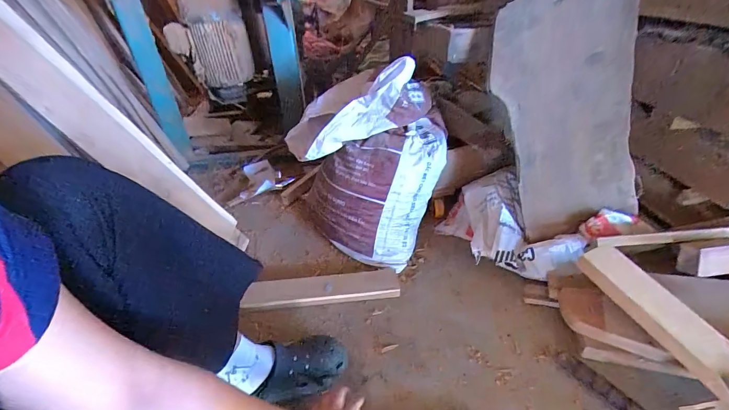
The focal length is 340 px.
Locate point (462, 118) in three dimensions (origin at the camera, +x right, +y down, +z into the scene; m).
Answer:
(0.268, -0.235, 0.932)

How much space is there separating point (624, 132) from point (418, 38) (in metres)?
0.498

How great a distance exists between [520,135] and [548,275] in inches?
12.72

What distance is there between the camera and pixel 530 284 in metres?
0.781

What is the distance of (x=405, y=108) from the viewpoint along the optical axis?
32.35 inches

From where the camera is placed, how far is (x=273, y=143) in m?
1.356

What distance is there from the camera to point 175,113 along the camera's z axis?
4.391 ft

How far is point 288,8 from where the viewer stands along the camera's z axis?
1.014 m

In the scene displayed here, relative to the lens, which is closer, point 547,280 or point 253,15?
point 547,280

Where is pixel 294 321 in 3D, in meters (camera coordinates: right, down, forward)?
(-0.156, 0.258, 0.756)

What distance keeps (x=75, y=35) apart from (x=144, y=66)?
0.709ft

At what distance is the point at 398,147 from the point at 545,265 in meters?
0.432

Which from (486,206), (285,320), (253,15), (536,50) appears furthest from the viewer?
(253,15)

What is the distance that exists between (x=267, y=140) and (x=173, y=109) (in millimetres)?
372

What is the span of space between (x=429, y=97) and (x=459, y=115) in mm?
132

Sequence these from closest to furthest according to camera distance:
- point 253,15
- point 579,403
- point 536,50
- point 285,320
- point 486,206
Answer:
point 579,403 → point 536,50 → point 285,320 → point 486,206 → point 253,15

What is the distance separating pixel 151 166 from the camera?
0.790m

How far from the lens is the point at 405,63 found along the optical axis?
70.4cm

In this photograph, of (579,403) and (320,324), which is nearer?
(579,403)

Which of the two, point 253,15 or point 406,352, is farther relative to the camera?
point 253,15

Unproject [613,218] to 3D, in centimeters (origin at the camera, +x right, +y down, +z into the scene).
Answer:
(54.5, 3.0, 74.6)

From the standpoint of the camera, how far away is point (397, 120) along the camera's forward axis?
827 mm

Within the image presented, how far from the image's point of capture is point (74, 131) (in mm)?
667
